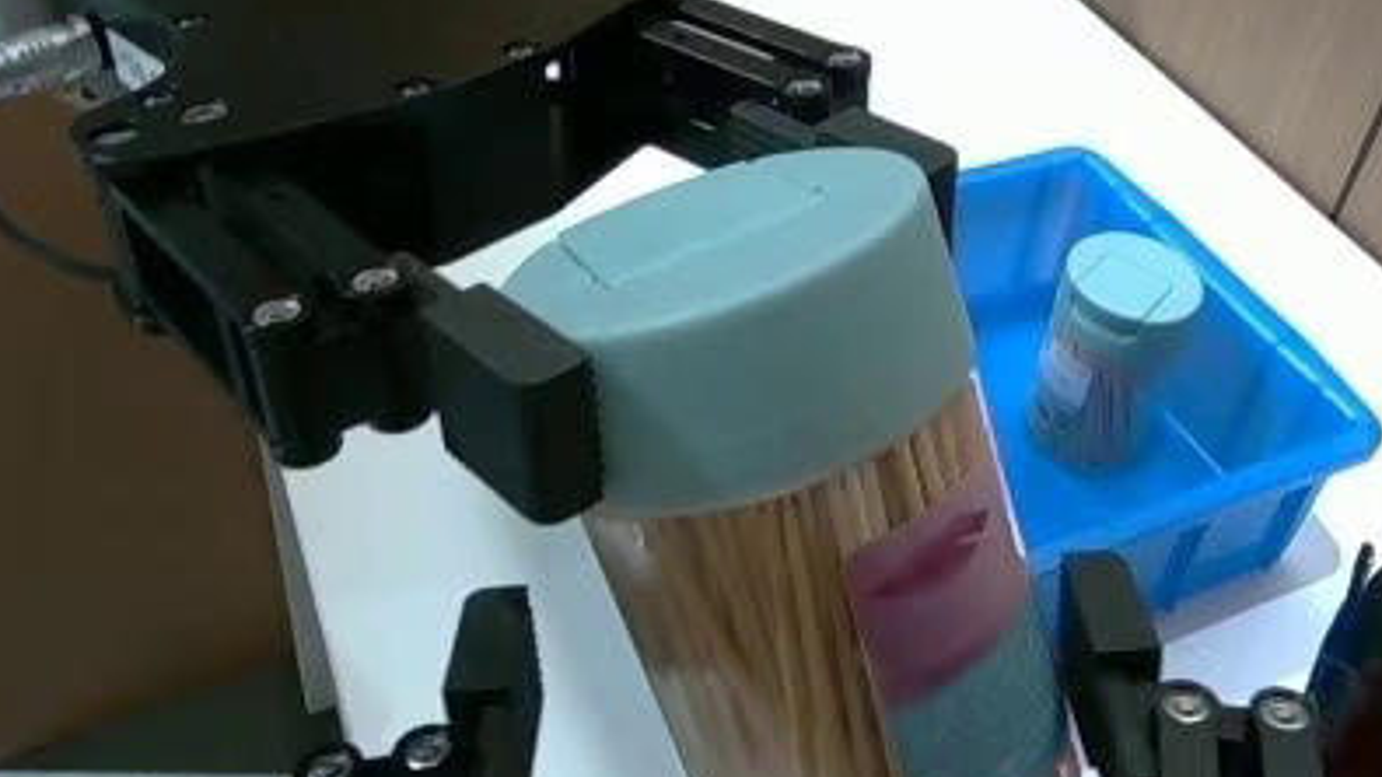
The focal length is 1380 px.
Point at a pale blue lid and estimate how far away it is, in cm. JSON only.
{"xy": [767, 320], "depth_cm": 13.0}
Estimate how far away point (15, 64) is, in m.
0.211
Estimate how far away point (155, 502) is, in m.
0.940
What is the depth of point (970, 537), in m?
0.144
